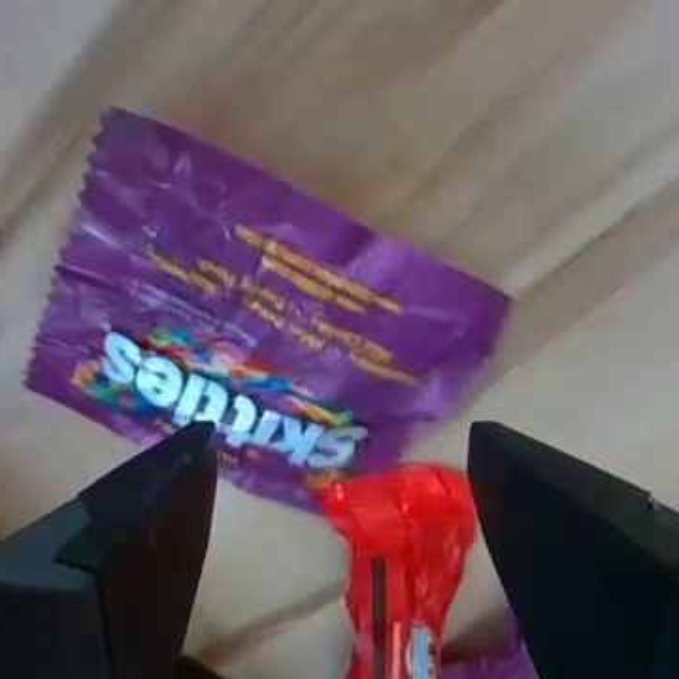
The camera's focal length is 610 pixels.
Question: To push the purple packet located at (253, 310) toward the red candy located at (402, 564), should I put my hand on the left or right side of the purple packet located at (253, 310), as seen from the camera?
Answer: left

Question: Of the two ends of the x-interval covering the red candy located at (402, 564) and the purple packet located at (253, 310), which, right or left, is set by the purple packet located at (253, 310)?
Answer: left

